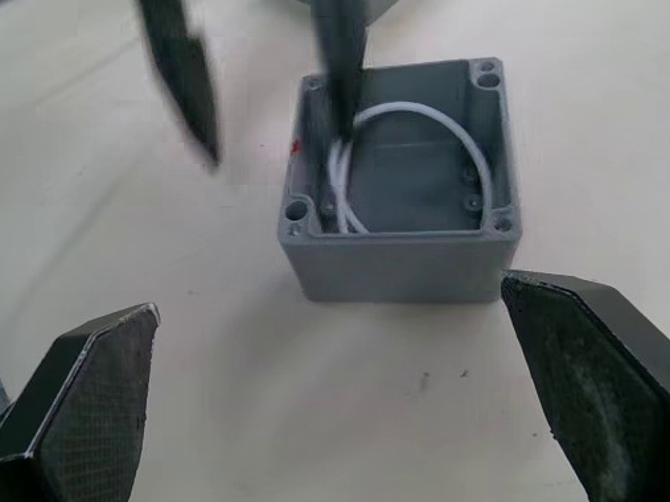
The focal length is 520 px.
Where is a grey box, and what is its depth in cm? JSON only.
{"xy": [457, 268], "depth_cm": 15.6}
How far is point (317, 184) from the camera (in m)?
0.185
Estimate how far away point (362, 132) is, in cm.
20.4
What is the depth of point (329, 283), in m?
0.176
